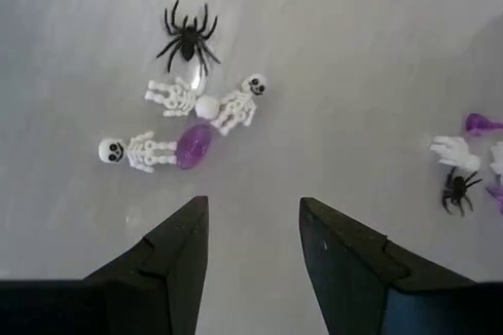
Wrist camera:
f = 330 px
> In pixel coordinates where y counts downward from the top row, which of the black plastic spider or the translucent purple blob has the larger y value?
The translucent purple blob
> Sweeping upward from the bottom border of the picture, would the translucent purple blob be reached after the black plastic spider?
No
